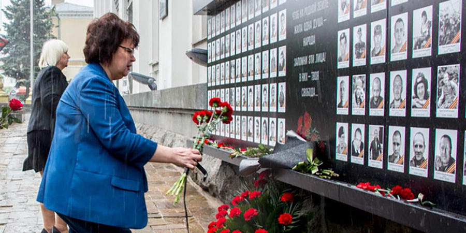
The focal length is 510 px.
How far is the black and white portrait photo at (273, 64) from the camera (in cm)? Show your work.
Edge pixels: (273, 48), (273, 77)
Actual span: about 22.9 cm
Span in the image = 77 - 48 = 29 px
Depth = focal length * actual span / span in the image = 510 * 22.9 / 29 = 402.7 cm
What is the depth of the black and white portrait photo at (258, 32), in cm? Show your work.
Edge pixels: (258, 21), (257, 47)
Actual span: about 22.6 cm
Span in the image = sqrt((258 - 257)^2 + (47 - 21)^2) = 26 px
Depth = focal length * actual span / span in the image = 510 * 22.6 / 26 = 443.3 cm
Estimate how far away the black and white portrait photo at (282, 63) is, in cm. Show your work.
Edge pixels: (282, 46), (281, 76)
Actual span: about 22.9 cm
Span in the image = sqrt((282 - 281)^2 + (76 - 46)^2) = 30 px
Depth = focal length * actual span / span in the image = 510 * 22.9 / 30 = 389.3 cm
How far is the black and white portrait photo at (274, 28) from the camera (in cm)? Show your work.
Edge pixels: (273, 13), (273, 42)
Actual span: about 22.7 cm
Span in the image = 42 - 13 = 29 px
Depth = focal length * actual span / span in the image = 510 * 22.7 / 29 = 399.2 cm
